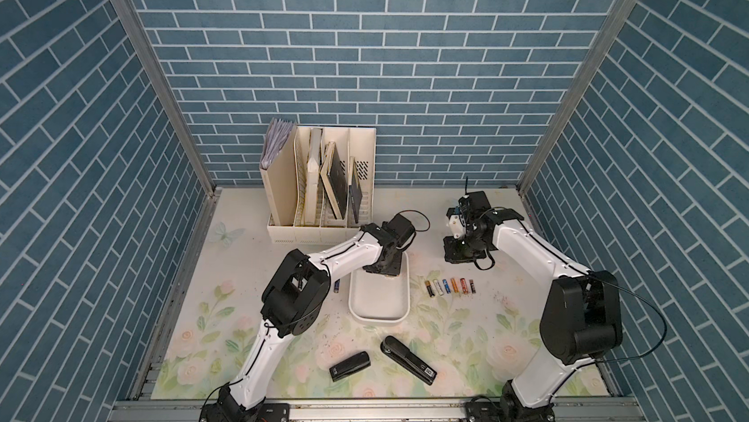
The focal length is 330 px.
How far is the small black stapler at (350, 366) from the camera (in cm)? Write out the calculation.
Edges: (330, 376), (370, 356)
Real size: about 10.6 cm
Apparent size = sqrt((370 - 330)^2 + (376 - 356)^2) = 45 px
Depth = focal length * real size / apparent size = 330 * 10.6 / 45 = 77.7 cm
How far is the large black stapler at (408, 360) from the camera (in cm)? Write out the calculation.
Edges: (382, 340), (435, 381)
Real size: about 15.9 cm
Apparent size = sqrt((435 - 382)^2 + (381 - 340)^2) = 67 px
Depth = focal length * real size / apparent size = 330 * 15.9 / 67 = 78.3 cm
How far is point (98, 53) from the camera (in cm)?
74.9
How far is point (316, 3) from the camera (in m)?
0.798
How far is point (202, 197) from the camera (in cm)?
125.1
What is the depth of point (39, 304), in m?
0.587
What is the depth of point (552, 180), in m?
1.101
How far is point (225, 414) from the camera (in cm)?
65.4
